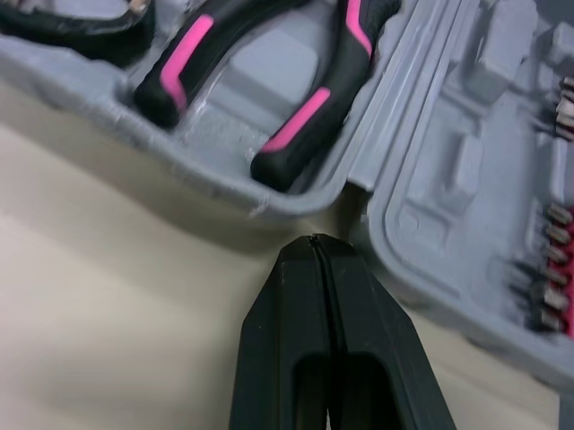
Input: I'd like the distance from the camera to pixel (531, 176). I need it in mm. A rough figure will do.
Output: 126
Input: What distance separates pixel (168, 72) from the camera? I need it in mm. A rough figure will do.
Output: 89
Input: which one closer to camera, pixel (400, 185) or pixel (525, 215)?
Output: pixel (400, 185)
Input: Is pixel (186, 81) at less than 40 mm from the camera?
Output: Nope
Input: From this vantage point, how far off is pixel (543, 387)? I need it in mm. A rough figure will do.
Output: 107
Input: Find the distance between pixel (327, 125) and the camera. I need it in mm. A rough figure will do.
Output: 99
